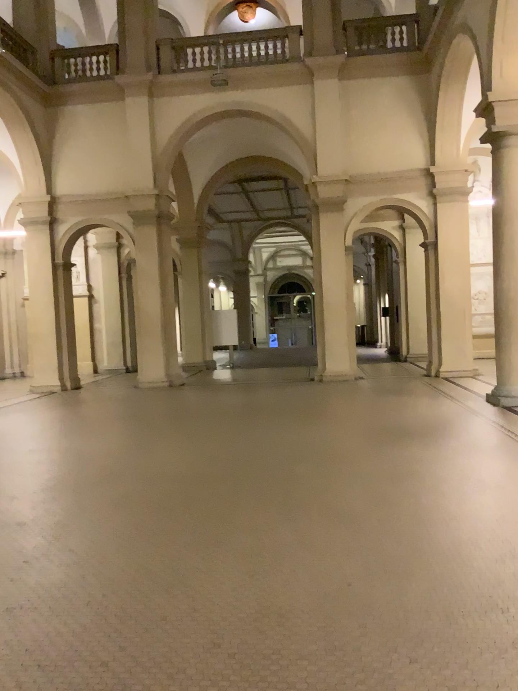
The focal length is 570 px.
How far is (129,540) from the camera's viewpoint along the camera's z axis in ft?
12.8

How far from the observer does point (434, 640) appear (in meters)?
2.57

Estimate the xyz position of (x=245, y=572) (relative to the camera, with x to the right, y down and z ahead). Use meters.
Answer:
(-0.07, 1.35, 3.31)

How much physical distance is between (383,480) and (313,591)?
202cm

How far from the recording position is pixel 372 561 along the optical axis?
11.1 ft

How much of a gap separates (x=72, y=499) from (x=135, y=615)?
2103mm

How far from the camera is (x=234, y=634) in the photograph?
2668mm

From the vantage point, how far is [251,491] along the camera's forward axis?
4.82 metres

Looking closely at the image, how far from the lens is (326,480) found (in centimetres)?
500

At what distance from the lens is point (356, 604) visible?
2896 millimetres

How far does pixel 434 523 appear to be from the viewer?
394 centimetres

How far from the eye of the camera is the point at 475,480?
4797 mm

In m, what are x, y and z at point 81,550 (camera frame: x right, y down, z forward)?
(-1.15, 1.38, 3.73)

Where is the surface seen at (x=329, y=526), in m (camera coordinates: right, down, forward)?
(0.49, 1.30, 3.97)
